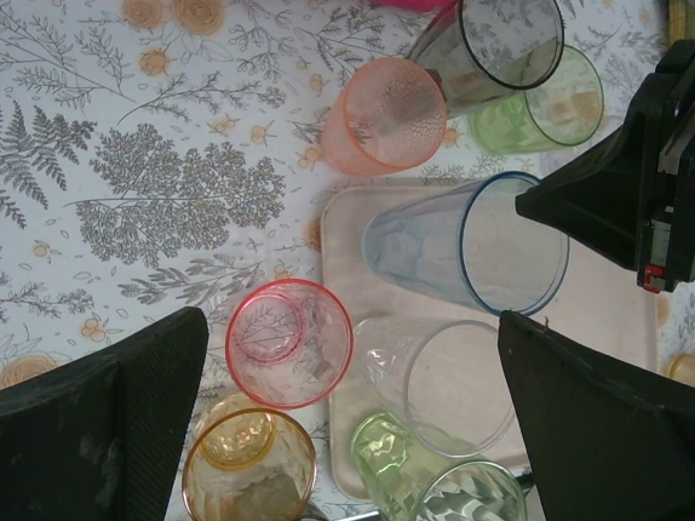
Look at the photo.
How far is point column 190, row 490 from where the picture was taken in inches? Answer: about 11.6in
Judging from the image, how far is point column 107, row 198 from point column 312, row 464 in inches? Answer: about 9.5in
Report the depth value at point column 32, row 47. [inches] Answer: about 13.1in
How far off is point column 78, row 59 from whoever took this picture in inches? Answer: about 13.5in
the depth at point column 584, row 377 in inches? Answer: about 3.7in
